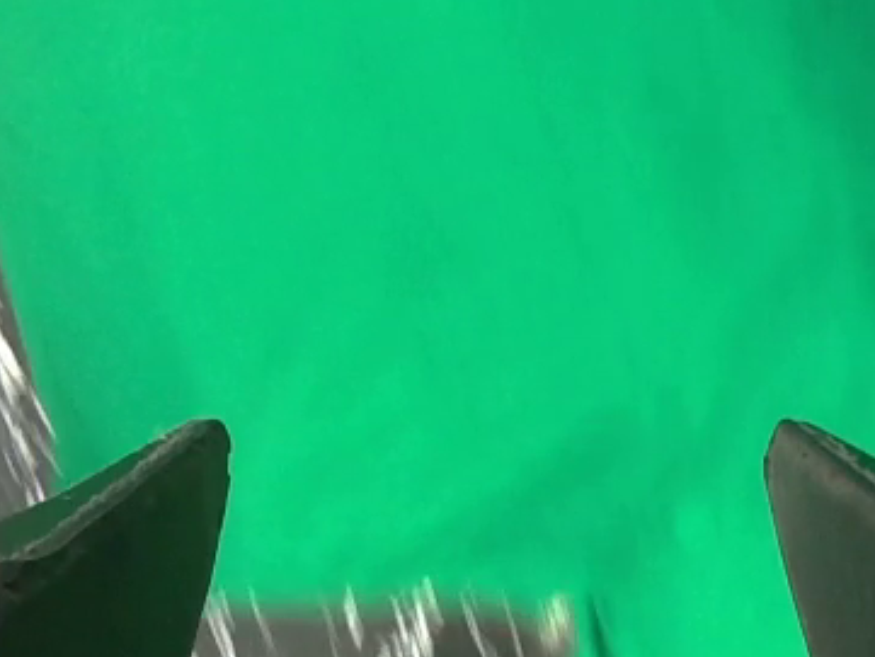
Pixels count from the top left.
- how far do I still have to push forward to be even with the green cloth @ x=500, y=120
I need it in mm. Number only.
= 215
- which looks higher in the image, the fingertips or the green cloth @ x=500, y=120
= the green cloth @ x=500, y=120
